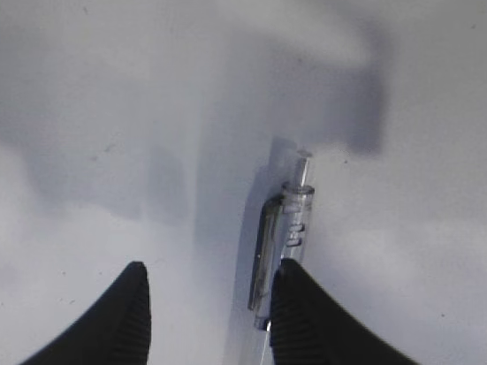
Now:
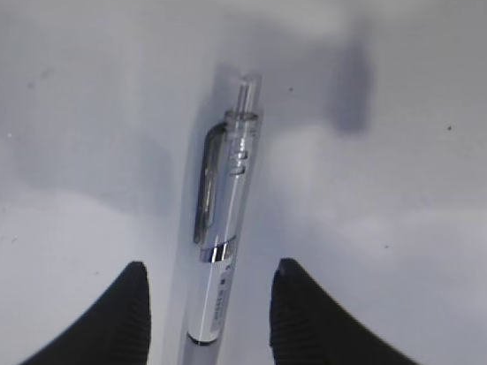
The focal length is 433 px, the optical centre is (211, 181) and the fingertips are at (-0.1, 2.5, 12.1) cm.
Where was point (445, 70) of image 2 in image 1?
out of view
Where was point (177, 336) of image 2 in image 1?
out of view
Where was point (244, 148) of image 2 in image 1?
[301, 221]
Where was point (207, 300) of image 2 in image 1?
out of view
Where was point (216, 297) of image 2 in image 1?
[270, 364]
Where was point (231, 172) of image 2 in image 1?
[288, 244]
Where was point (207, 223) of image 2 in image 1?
[262, 291]
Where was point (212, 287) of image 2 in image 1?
[267, 355]
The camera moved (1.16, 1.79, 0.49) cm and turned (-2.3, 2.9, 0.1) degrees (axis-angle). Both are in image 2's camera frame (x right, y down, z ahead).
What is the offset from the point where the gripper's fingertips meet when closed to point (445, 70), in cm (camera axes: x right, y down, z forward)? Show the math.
Match in image 1: out of view, so can't triangulate
Estimated depth ≈ 13.6 cm
Right of the camera = (x - centre x) * depth / focal length = (445 - 211) * 13.6 / 433 = 7.3 cm
Down from the camera = (y - centre y) * depth / focal length = (70 - 181) * 13.6 / 433 = -3.5 cm
Offset = (right, down, depth) - fingertips = (7.3, -3.5, 13.6) - (-0.1, 2.5, 12.1) = (7.4, -6.0, 1.5) cm
Would the fingertips close on that exact spot? no
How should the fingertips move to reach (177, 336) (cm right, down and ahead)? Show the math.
Match in image 1: out of view, so can't triangulate
Estimated depth ≈ 17.1 cm
Right of the camera = (x - centre x) * depth / focal length = (177 - 211) * 17.1 / 433 = -1.3 cm
Down from the camera = (y - centre y) * depth / focal length = (336 - 181) * 17.1 / 433 = 6.1 cm
Offset = (right, down, depth) - fingertips = (-1.3, 6.1, 17.1) - (-0.1, 2.5, 12.1) = (-1.2, 3.6, 5.0) cm
Would the fingertips close on that exact spot? no
